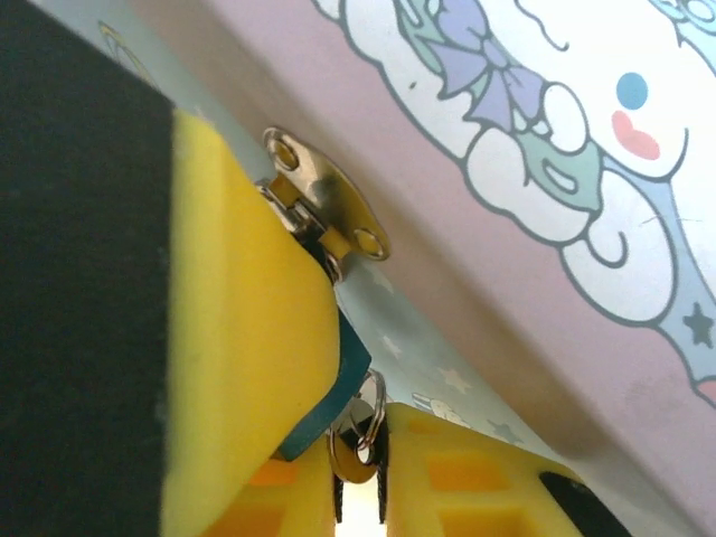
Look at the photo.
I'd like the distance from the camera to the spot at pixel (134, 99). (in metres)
0.035 metres.
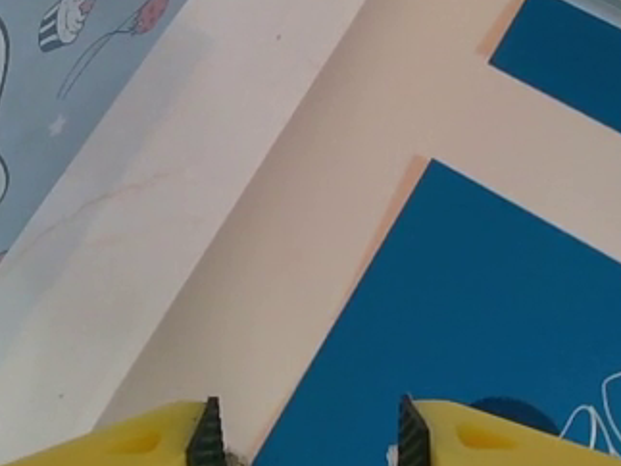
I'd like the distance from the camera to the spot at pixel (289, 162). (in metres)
0.720 metres.
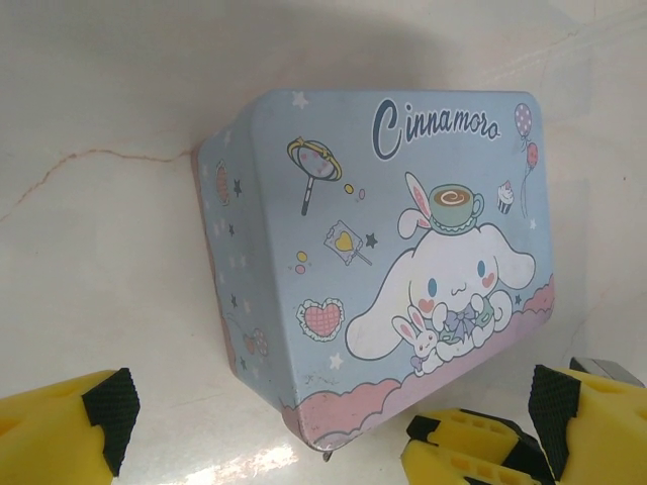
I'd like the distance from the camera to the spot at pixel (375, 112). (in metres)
0.150 metres.
